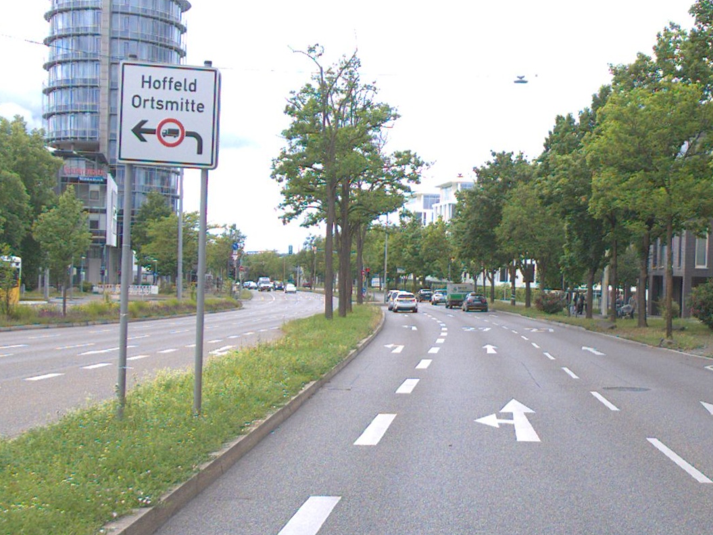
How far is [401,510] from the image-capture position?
794cm

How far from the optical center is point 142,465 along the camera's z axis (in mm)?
8409

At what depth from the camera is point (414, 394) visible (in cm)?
1717

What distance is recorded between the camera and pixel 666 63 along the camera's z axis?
43.7 metres

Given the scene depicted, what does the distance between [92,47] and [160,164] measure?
1282mm

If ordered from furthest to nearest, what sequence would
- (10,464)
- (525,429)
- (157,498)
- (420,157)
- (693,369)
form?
(420,157)
(693,369)
(525,429)
(10,464)
(157,498)

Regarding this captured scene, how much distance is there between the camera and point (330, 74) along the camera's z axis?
4488 cm

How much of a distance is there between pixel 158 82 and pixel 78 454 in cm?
428

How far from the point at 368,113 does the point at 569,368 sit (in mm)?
23203

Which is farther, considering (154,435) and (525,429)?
(525,429)

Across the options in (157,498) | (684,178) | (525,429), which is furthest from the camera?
(684,178)

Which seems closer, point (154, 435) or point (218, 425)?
point (154, 435)

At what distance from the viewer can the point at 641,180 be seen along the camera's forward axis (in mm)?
37897

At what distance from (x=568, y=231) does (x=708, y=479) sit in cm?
5536

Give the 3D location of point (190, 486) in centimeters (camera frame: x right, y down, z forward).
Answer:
(-124, 158, 833)

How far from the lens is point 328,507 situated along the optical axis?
810 centimetres

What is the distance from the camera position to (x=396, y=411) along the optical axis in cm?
1489

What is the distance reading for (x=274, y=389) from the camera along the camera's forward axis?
49.4 ft

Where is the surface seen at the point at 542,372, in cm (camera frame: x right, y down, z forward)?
(387, 207, 2246)

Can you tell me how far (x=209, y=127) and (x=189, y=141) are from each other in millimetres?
2175

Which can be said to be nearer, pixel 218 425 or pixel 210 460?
pixel 210 460

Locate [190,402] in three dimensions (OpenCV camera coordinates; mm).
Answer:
(-1931, 1500, 12923)

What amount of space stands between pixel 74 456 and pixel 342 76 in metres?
44.8
